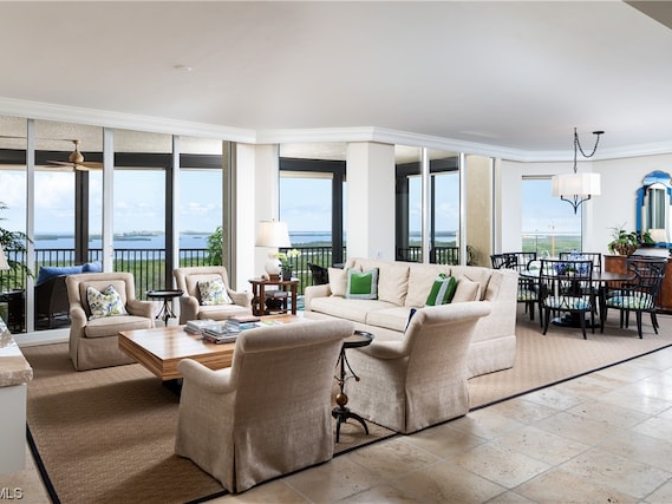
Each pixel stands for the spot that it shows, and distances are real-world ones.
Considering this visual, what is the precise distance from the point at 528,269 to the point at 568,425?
456 centimetres

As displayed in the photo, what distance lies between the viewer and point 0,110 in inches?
218

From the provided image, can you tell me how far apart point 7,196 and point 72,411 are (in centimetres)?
334

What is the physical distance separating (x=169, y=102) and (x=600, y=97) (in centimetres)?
472

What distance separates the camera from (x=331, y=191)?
8.01 meters

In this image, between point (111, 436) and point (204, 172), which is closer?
point (111, 436)

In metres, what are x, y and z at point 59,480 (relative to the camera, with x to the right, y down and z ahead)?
(-1.48, 1.23, 2.69)

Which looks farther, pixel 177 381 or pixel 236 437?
pixel 177 381

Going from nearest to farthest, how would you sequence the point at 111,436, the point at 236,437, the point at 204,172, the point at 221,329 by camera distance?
1. the point at 236,437
2. the point at 111,436
3. the point at 221,329
4. the point at 204,172

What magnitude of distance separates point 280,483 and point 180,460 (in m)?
0.67

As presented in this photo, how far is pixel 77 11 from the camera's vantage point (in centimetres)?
327

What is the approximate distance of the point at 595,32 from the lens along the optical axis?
3.74 metres

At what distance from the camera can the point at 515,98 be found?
5574mm

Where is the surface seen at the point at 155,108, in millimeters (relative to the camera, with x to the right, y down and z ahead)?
(-2147, -1711, 6003)

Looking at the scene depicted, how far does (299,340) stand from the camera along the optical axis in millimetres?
2529

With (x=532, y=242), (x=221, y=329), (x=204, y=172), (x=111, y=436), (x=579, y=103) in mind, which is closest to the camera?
(x=111, y=436)

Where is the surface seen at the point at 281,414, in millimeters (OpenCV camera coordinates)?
(-293, 876, 2735)

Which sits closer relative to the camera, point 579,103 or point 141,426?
point 141,426

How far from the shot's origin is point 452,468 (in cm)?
291

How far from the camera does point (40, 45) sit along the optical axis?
389 centimetres

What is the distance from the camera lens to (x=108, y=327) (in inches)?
190

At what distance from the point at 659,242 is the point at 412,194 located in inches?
163

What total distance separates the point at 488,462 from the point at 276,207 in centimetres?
534
